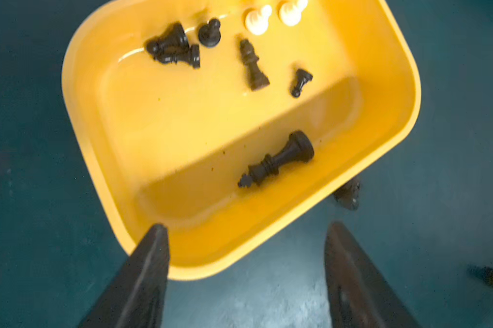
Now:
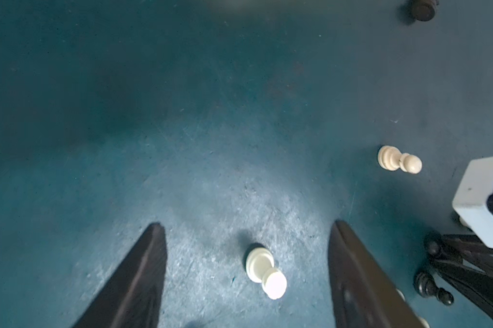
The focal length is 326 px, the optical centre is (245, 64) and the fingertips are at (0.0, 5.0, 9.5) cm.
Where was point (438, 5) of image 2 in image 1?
[359, 187]
